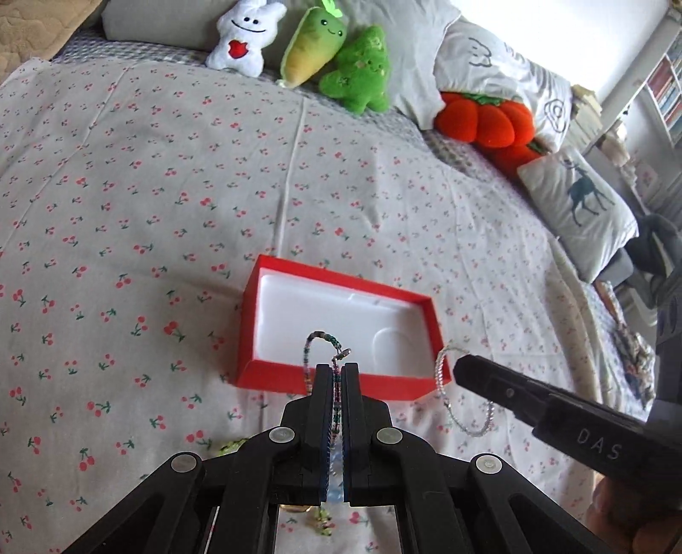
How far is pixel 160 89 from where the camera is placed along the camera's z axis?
33.3cm

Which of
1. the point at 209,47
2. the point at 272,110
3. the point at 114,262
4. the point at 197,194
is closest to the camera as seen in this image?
the point at 114,262

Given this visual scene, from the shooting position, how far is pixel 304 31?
1.525 ft

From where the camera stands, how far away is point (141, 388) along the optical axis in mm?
189

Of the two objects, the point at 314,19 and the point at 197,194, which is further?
the point at 314,19

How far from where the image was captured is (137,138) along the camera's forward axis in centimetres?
31.2

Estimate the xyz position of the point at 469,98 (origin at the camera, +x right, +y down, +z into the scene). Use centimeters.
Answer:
(38.7, -56.9, 76.8)

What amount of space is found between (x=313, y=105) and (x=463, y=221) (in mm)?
332

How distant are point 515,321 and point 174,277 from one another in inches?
18.94

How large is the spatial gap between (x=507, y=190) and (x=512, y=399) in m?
0.800

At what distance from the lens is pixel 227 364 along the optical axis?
23.5cm

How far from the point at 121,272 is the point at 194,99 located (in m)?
0.288

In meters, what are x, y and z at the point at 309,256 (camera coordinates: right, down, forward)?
(-0.034, -0.033, 0.339)

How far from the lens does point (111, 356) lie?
188mm

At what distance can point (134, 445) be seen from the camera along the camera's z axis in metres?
0.165

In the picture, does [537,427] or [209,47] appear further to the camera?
[209,47]

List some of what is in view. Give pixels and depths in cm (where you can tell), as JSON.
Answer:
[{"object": "thin green-and-pink beaded bracelet", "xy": [317, 334]}, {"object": "red-orange plush", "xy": [485, 116], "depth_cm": 72.6}, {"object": "open red box", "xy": [273, 299], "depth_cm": 25.0}, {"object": "clear bracelet", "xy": [443, 374]}]

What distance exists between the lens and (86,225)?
0.229 m
